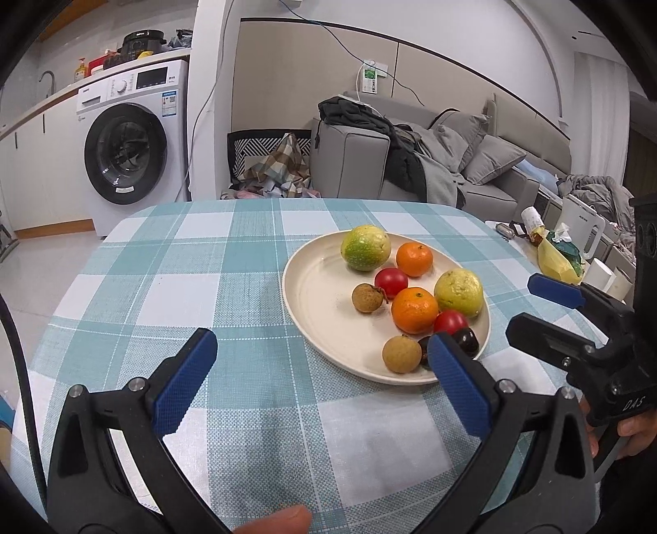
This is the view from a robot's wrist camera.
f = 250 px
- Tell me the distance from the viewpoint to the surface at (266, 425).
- 0.130 meters.
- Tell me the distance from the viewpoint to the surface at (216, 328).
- 0.189 meters.
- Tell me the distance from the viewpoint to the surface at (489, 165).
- 1.185 meters.
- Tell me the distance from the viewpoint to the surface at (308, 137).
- 1.473 meters.
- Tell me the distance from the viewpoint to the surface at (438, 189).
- 0.973 meters.
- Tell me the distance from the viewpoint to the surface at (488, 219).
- 1.161 meters.
